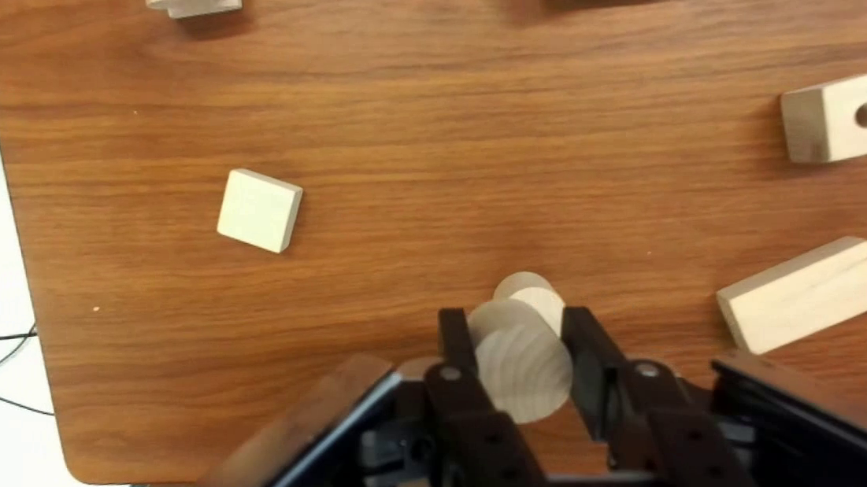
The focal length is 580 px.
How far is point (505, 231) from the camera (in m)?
0.263
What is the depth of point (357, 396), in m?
0.115
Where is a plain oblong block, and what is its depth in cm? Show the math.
Pixel: (821, 288)
Edge pixels: (789, 261), (818, 330)
Apparent size = sqrt((818 - 789)^2 + (330 - 261)^2) = 75 px
Physical size ≈ 3.2 cm
Depth = focal length * physical size / apparent size = 580 * 3.2 / 75 = 24.7 cm
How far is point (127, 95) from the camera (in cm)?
26.2
